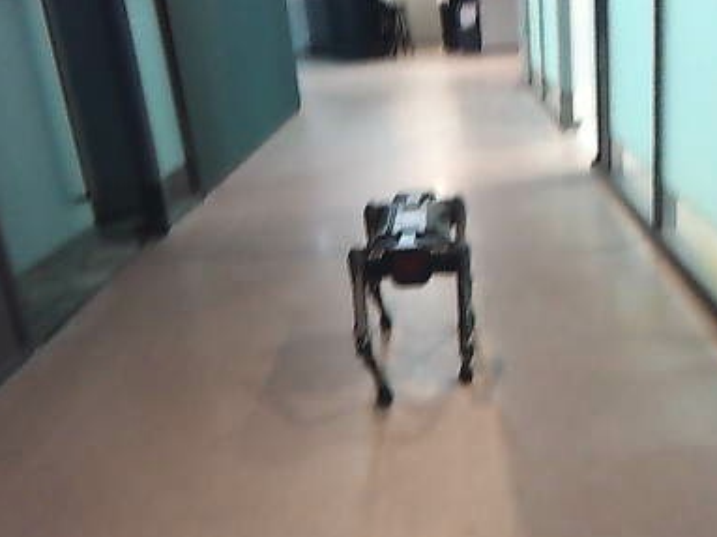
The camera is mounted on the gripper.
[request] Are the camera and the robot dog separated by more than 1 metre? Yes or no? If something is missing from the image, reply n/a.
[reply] yes
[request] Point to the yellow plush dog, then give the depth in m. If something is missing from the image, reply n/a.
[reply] n/a
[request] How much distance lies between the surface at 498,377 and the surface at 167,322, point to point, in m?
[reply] 1.21 metres
